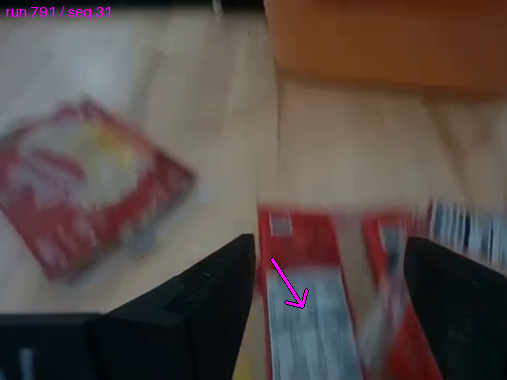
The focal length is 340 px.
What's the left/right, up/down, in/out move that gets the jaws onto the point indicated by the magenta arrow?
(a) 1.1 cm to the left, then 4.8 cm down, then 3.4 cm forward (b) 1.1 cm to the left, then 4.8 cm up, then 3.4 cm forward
(a) 1.1 cm to the left, then 4.8 cm down, then 3.4 cm forward
